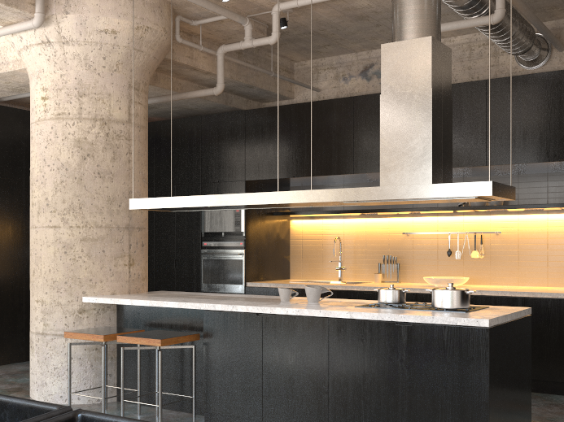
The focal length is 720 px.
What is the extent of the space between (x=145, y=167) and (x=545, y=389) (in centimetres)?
430

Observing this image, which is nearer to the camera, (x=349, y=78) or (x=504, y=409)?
(x=504, y=409)

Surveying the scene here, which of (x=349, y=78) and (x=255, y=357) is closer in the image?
(x=255, y=357)

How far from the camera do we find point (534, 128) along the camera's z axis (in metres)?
6.87

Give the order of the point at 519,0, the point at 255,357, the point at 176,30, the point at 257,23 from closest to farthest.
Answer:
the point at 255,357, the point at 519,0, the point at 176,30, the point at 257,23

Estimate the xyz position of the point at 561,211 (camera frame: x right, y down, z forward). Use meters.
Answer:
(2.96, 0.00, 7.66)

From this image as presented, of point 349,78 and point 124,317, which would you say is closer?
point 124,317

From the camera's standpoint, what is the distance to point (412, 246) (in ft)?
28.1

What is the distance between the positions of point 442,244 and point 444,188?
12.5ft

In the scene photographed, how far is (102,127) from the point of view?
6.41 meters

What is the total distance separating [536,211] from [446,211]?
950mm

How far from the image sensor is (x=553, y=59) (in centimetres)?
779

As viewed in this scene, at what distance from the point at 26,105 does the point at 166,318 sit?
442cm

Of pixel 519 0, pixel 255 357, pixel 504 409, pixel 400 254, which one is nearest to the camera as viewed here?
pixel 504 409

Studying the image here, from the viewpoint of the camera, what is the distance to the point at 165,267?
9304 mm

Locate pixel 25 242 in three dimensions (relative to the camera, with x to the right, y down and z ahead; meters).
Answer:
(-3.07, 0.38, 8.62)

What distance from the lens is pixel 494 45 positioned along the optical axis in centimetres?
815

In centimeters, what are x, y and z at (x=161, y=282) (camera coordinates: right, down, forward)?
(-156, 93, 933)

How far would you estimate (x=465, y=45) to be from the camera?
8.33 meters

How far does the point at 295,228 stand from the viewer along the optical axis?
31.0 ft

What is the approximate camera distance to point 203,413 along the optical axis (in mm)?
5825

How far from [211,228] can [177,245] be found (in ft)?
1.94

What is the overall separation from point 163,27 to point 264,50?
2.48 meters
